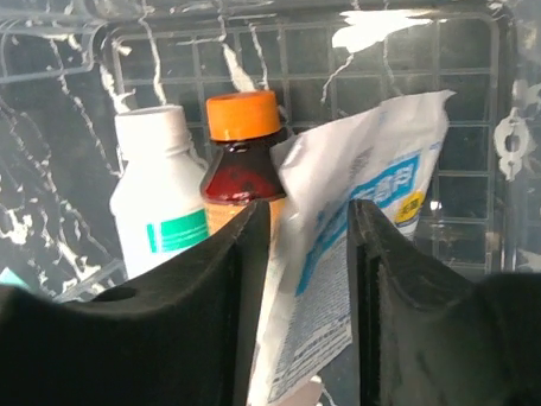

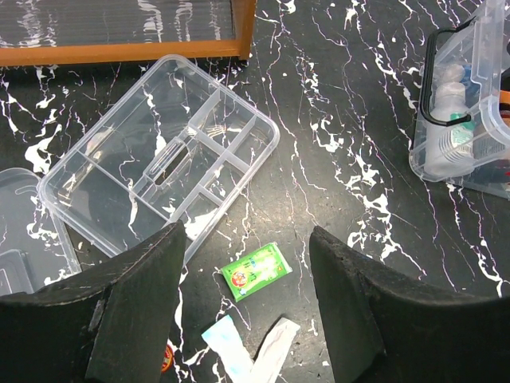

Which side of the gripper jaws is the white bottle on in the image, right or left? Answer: Right
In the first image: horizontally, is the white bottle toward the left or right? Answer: Left
